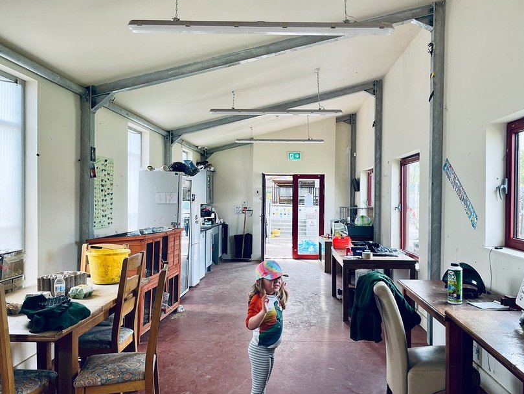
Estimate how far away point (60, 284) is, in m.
2.627
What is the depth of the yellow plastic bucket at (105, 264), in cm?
298.0
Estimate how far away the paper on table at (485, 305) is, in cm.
239.3
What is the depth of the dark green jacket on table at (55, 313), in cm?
202.7
